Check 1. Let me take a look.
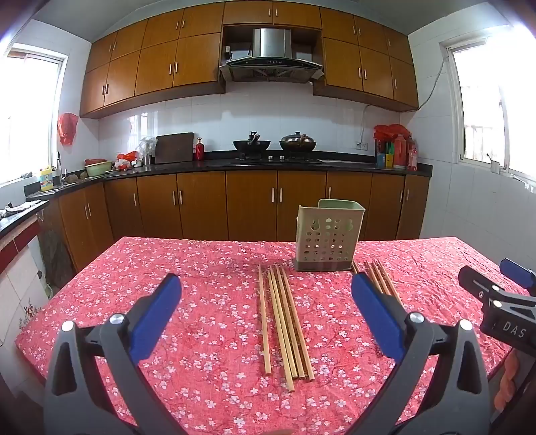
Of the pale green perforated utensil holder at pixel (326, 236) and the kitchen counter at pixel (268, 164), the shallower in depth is the pale green perforated utensil holder.
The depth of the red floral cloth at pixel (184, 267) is 0.4 metres.
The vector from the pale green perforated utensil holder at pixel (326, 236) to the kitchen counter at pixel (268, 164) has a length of 1.1 metres.
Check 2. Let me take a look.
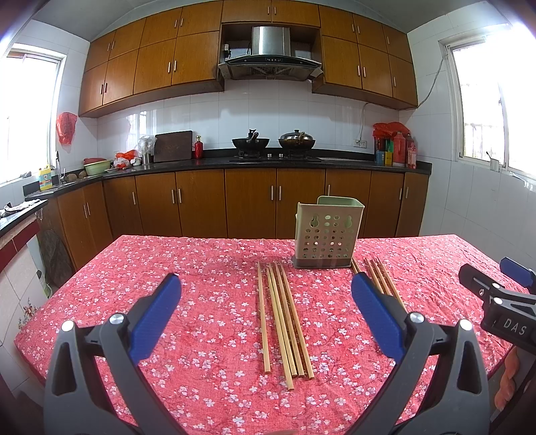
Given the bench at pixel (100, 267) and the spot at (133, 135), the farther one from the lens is the spot at (133, 135).
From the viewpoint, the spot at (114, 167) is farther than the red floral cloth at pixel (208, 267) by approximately 1.2 metres.
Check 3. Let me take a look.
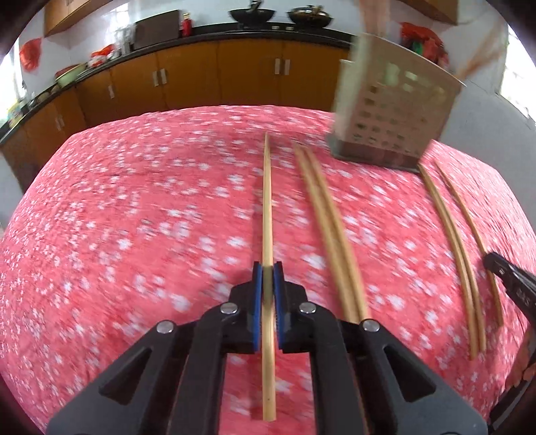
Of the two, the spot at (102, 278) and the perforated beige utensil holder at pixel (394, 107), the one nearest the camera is the spot at (102, 278).
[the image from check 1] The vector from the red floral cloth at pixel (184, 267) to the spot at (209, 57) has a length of 1.7 metres.
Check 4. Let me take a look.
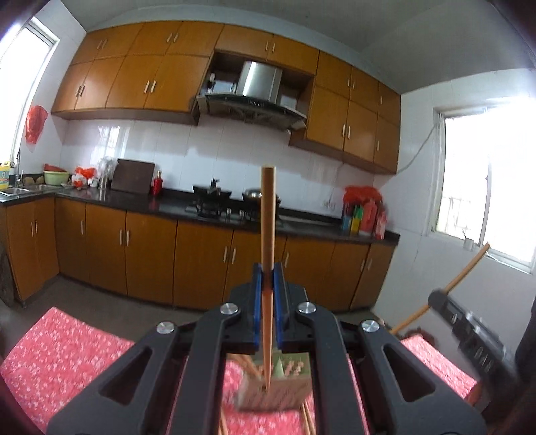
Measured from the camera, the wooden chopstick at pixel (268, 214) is 0.1 metres away.
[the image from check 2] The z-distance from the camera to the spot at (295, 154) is 1.6 metres.
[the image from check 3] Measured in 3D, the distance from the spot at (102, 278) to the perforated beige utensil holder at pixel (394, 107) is 0.3 metres.
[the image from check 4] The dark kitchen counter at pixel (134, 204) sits 1.2 metres from the camera.
